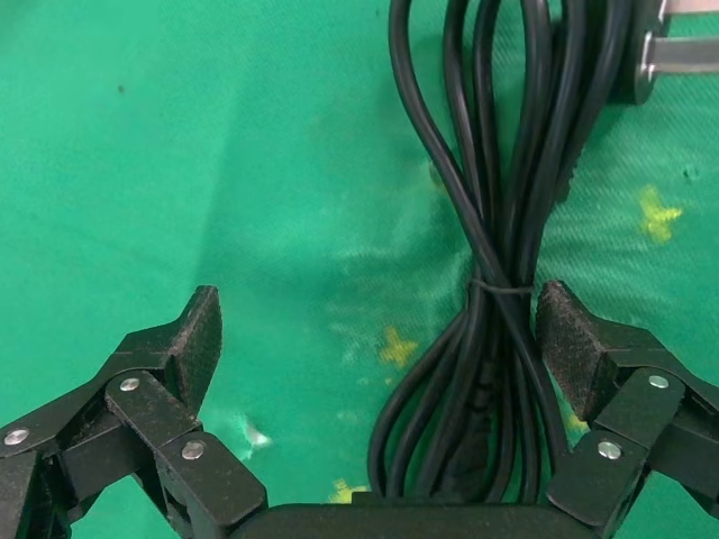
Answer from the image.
1. What depth would a depth sensor at the camera report for the point at (595, 460)? Reply in plain English.
The point at (595, 460) lies at roughly 3.2 inches from the camera.
2. Can you tell how far the point at (697, 136) is from the camera? Reply in plain English.
The distance from the camera to the point at (697, 136) is 5.6 inches.
3. At what distance from the camera does the point at (274, 96) appear? Reply in plain English.
Along the camera's viewing axis, the point at (274, 96) is 6.8 inches out.
